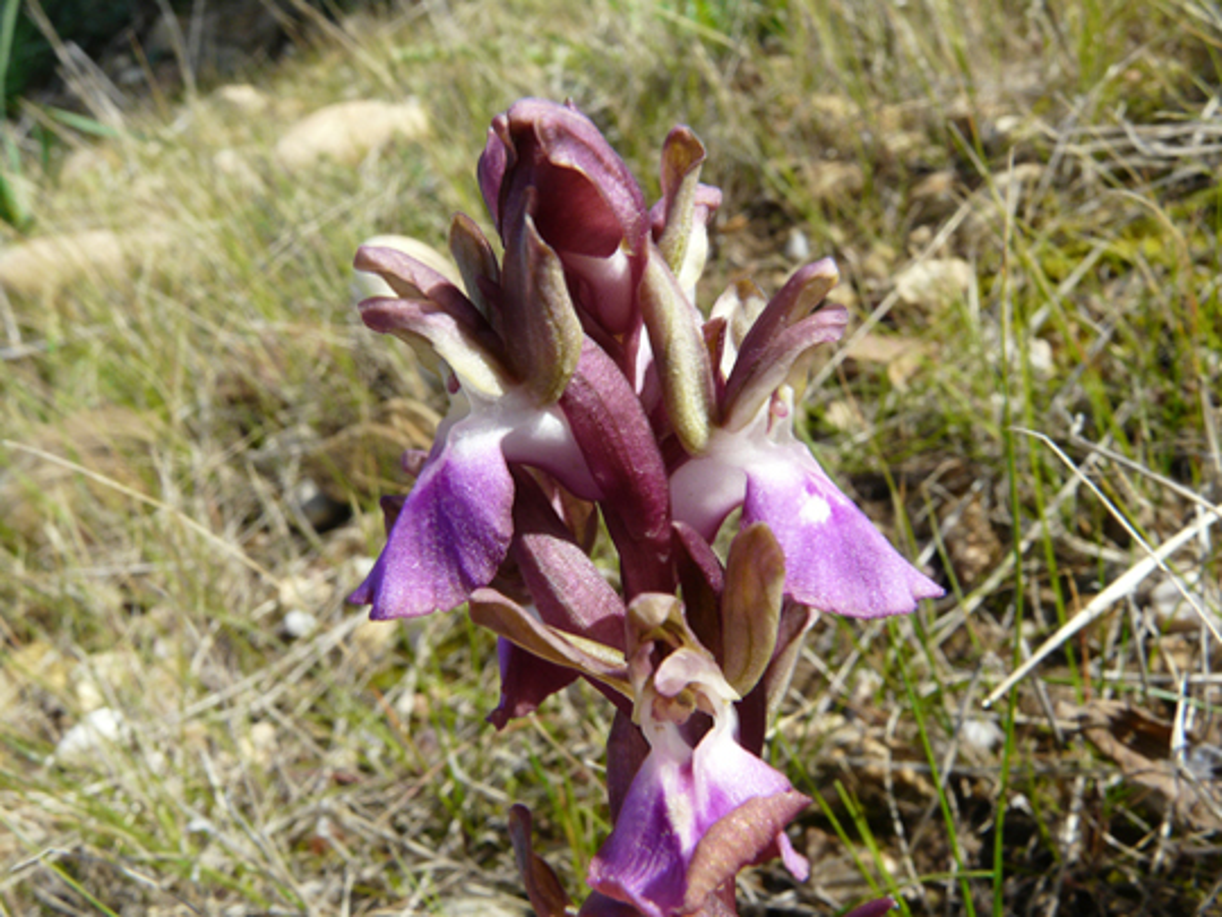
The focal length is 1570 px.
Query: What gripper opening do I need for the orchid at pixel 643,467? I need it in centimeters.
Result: 5.0 cm
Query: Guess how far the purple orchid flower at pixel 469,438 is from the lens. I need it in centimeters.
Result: 16.3 cm
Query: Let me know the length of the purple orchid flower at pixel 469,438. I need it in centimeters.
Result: 3.6 cm
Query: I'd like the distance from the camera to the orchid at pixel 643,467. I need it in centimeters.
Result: 16.5 cm
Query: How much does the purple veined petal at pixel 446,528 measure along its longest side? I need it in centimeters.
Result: 2.2 cm
